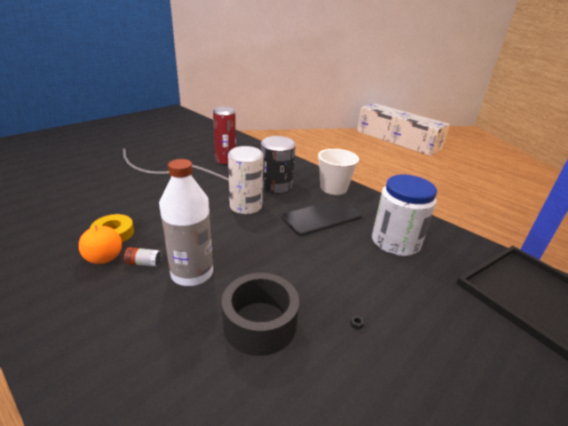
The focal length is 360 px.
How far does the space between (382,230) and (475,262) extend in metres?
0.17

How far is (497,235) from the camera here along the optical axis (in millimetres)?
2241

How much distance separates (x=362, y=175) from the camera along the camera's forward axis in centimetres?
286.0

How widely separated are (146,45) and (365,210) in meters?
0.90

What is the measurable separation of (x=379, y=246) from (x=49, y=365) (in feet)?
1.68

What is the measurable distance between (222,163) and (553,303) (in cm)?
71.8

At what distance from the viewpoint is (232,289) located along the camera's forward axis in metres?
0.48

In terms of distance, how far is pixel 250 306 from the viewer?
1.691 feet

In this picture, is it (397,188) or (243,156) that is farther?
(243,156)

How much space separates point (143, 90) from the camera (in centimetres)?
120.3

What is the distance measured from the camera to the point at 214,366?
0.43 metres

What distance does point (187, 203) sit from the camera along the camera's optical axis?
47.4 cm

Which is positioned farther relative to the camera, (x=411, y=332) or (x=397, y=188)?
(x=397, y=188)

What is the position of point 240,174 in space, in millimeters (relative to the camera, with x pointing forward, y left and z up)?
(665, 80, 72)

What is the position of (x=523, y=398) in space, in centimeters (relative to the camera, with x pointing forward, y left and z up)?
(42.0, -28.1, -21.8)

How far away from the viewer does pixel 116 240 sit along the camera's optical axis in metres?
0.56
